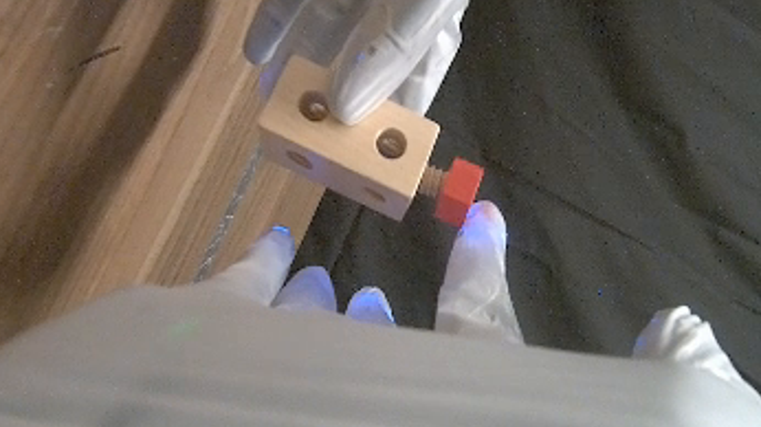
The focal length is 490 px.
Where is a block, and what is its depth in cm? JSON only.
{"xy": [348, 139], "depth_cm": 17.4}
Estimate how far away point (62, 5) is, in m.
0.18
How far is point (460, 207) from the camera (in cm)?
17.7
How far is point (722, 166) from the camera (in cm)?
71.9
